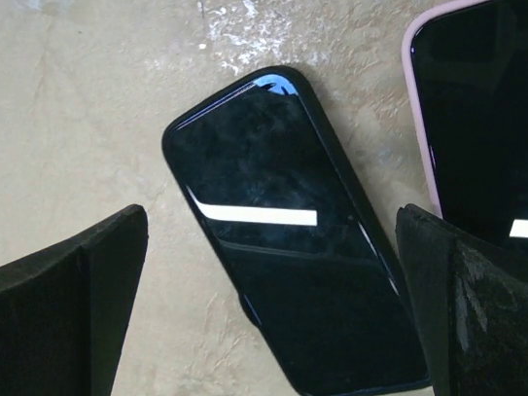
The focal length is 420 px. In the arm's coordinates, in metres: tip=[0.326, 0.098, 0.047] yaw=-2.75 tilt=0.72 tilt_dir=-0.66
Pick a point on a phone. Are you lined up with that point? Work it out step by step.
Phone: at (255, 157)
Going straight down, the gripper lands at: (297, 190)
Error right in the image ≈ -0.018 m
Error up in the image ≈ 0.012 m
Image right, in the arm's axes = (cos(yaw), sin(yaw)) = (cos(-2.75), sin(-2.75)) = (-0.924, -0.382)
Image up, in the arm's axes = (-sin(yaw), cos(yaw)) = (0.382, -0.924)
Move = error right × image right + error up × image up = -0.018 × (-0.924, -0.382) + 0.012 × (0.382, -0.924) = (0.021, -0.004) m
Goal = tip + move = (0.326, 0.098) + (0.021, -0.004) = (0.347, 0.094) m
Distance to move = √(0.021² + (-0.004)²) = 0.021 m
Lined up (within 0.02 m)? 0.021 ≥ 0.02, so no
